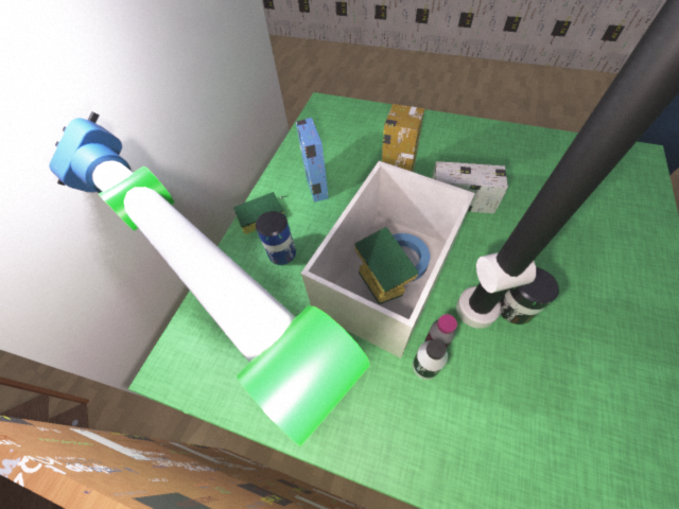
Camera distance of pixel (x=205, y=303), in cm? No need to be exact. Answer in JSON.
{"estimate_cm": 28}
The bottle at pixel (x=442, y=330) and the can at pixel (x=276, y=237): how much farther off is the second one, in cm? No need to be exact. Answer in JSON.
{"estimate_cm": 12}
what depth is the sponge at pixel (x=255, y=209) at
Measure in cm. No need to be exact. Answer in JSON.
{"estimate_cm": 83}
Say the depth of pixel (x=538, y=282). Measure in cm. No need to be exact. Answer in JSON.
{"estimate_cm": 60}
